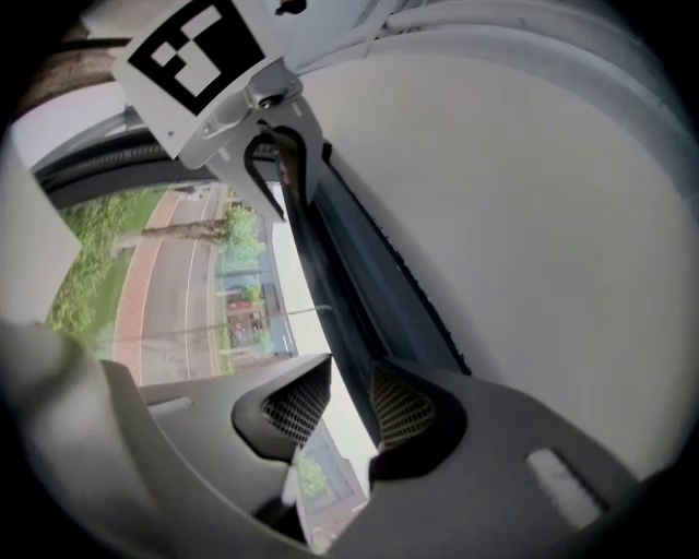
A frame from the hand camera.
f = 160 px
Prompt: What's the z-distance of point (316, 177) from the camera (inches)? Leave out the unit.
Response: 5.5

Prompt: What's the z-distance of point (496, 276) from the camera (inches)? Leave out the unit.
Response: 5.0

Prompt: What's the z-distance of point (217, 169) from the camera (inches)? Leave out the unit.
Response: 3.5

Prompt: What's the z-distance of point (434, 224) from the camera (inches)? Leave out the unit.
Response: 7.1

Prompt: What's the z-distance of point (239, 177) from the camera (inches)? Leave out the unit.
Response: 4.1

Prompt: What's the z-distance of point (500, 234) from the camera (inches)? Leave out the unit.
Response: 4.7

